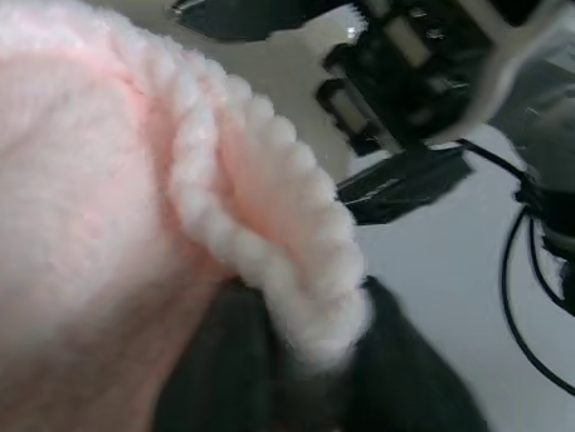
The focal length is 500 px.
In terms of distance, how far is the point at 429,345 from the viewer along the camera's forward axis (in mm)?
73

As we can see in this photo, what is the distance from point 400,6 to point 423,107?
3.7 centimetres

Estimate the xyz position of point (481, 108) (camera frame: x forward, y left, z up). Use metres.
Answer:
(0.194, -0.072, 0.040)

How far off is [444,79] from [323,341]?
0.139 meters

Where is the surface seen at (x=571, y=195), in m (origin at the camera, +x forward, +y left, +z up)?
(0.281, -0.154, 0.011)

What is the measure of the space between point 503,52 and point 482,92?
0.015 m

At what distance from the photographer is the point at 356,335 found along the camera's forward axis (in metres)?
0.072

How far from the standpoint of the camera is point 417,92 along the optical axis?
0.190 metres

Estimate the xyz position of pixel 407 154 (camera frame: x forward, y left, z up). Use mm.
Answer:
(161, -37, 19)

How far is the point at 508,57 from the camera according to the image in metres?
0.182

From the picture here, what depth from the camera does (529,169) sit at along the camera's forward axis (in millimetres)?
289

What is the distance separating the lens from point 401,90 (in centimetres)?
19.4

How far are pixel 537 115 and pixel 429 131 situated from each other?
0.090 m

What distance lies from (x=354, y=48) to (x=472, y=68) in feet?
0.154

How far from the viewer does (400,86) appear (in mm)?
194

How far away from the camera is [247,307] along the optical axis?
74 mm

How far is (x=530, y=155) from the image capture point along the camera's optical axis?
276mm

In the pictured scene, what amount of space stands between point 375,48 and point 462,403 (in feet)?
0.512
